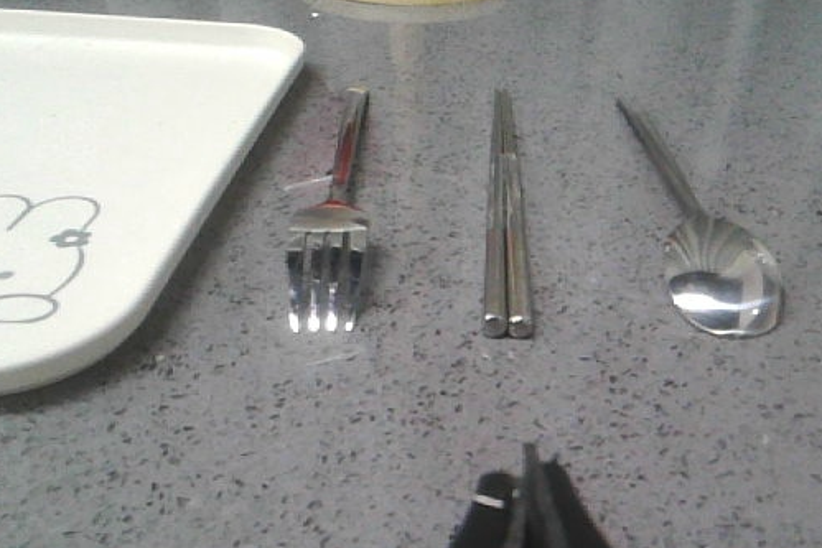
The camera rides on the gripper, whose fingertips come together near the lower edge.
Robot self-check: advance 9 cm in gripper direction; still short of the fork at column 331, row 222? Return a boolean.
True
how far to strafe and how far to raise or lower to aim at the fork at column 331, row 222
6.1 cm to the left, 0.7 cm up
